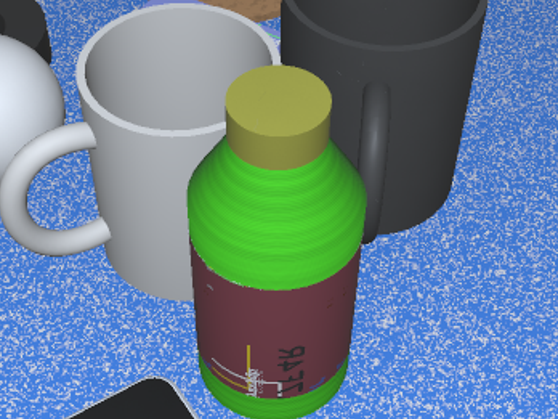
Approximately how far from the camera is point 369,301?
411 mm

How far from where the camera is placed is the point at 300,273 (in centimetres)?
31.4

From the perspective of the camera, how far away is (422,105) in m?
0.38

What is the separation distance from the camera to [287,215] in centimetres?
30.5

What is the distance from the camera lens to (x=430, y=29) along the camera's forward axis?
1.426ft

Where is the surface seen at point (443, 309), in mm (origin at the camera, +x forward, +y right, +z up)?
(409, 63, -38)

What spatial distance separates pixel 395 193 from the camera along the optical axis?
0.42 metres

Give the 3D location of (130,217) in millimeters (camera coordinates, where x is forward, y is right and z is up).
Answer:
(381, -53, -3)

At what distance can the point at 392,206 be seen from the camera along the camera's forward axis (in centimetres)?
42.2

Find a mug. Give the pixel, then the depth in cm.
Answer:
(408,81), 37.3 cm

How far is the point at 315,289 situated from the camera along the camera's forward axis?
12.69 inches
